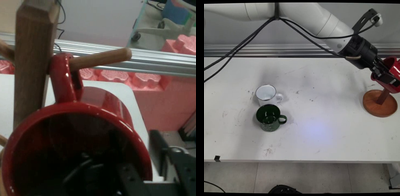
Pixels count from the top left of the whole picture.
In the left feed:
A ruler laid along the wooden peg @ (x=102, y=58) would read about 0.045 m.
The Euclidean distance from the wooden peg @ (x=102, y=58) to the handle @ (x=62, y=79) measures 0.033 m.
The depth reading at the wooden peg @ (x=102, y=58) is 0.173 m.
